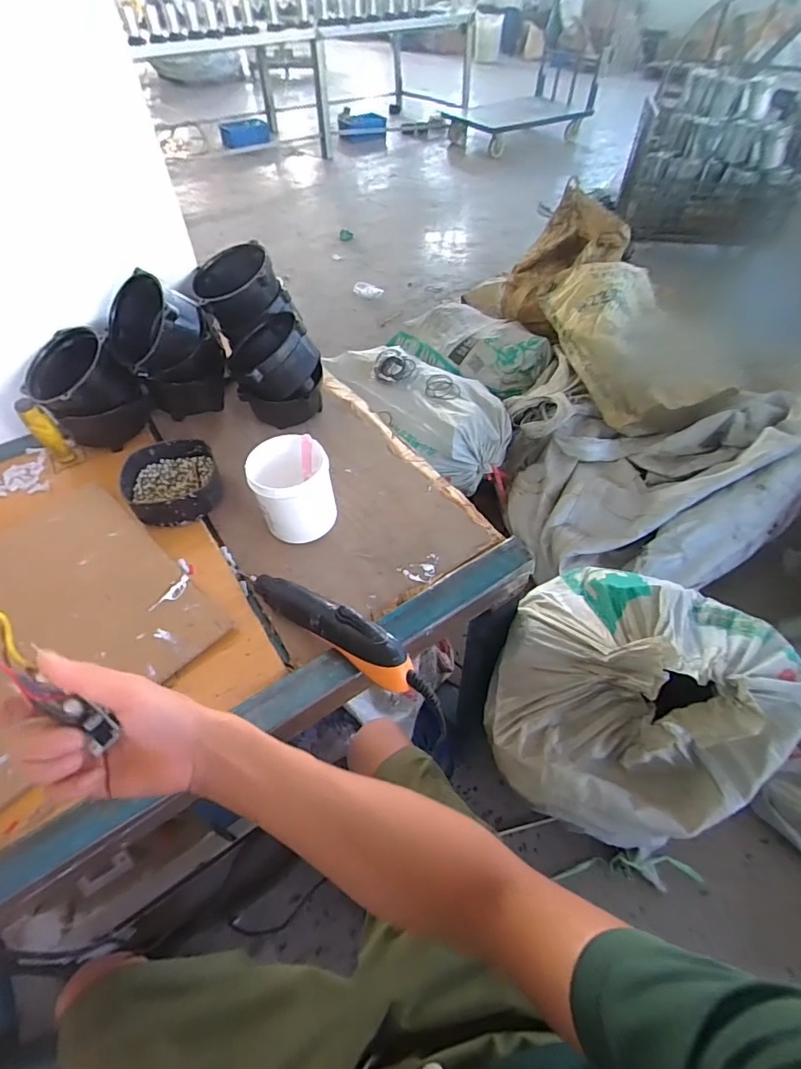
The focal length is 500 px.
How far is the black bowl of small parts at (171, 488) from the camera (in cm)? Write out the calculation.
Endpoints: (119, 483), (222, 483)
Physical size ~ 14.0 cm
Apparent size = 222 - 119 = 103 px
Depth = focal length * physical size / apparent size = 500 * 14.0 / 103 = 68.0 cm
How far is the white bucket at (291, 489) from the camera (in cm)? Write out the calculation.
Endpoints: (291, 434), (291, 545)
Physical size ~ 14.0 cm
Apparent size = 545 - 434 = 111 px
Depth = focal length * physical size / apparent size = 500 * 14.0 / 111 = 63.1 cm
